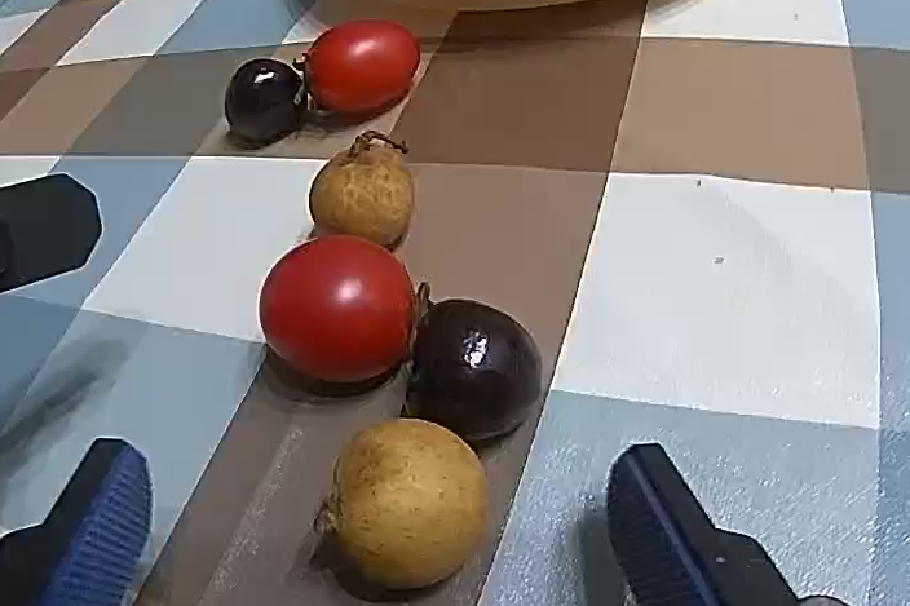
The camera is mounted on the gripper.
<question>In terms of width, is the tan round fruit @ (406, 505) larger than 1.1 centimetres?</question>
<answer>Yes</answer>
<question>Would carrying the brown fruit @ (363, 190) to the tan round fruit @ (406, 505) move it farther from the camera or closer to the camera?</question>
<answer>closer</answer>
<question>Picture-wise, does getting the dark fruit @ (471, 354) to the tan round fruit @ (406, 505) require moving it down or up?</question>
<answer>down</answer>
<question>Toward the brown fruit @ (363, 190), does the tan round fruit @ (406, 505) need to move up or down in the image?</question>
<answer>up</answer>
